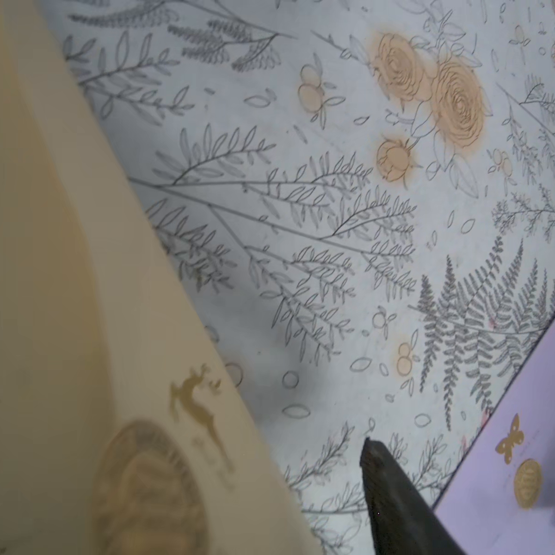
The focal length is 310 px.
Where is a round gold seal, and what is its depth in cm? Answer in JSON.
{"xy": [529, 475], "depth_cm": 18.3}
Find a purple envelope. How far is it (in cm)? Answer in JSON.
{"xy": [508, 500], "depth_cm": 17.3}
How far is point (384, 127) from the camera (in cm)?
13.3
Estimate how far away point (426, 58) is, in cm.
14.6
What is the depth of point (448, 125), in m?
0.153
